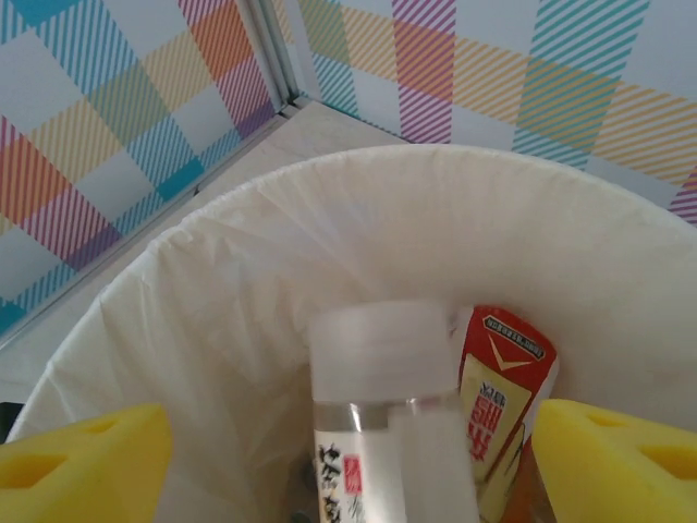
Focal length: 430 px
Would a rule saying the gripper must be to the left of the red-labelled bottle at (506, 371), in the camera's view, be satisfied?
Yes
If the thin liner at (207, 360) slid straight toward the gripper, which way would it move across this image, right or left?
Right
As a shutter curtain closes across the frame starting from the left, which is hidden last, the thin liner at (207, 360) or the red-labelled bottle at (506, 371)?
The red-labelled bottle
